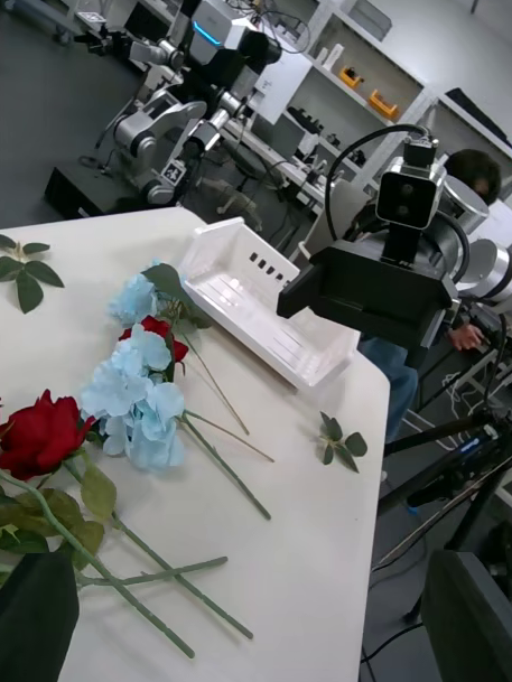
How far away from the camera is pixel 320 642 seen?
1.540 feet

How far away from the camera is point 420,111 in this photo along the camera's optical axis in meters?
4.754

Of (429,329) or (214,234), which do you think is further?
(214,234)

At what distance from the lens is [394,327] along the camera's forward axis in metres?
0.339

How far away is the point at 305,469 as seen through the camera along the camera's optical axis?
674 mm

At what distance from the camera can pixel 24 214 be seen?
6.904 feet

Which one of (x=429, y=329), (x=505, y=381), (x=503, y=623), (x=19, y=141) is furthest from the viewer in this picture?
(x=505, y=381)

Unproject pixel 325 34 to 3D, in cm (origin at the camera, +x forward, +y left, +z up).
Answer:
(475.9, -75.3, 333.3)

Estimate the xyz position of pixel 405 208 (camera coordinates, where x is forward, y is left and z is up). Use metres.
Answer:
(0.334, -0.113, 0.100)

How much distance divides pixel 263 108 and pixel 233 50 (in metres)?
0.929

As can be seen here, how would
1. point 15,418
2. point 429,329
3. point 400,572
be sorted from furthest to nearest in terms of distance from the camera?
point 400,572, point 15,418, point 429,329

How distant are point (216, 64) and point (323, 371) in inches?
71.41

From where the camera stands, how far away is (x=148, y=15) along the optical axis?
16.104 ft

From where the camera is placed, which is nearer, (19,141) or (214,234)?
(214,234)

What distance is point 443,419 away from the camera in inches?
139.96

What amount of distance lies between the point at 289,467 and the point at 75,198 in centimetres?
203.3

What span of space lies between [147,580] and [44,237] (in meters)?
0.554

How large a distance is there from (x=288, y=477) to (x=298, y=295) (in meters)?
0.376

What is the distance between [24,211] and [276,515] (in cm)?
212.5

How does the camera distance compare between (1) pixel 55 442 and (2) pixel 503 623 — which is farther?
(1) pixel 55 442

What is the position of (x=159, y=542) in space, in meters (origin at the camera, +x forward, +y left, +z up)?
(0.444, 0.098, -0.207)

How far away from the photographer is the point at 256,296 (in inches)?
39.71

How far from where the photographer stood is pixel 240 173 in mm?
4046
